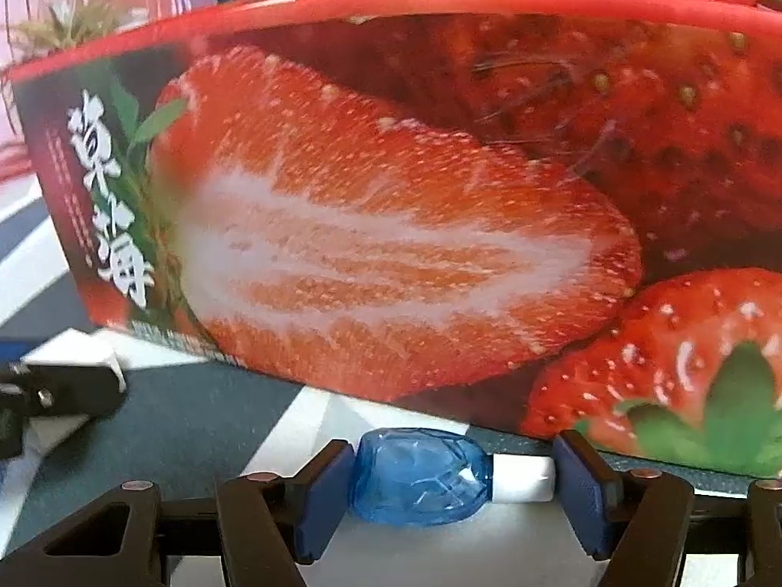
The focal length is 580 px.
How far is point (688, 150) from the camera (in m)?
0.109
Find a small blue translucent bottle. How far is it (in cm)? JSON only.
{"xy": [409, 476], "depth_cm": 13.6}
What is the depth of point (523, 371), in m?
0.159
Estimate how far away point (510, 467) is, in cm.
14.7
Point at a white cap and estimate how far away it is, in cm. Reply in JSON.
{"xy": [519, 476], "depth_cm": 14.7}
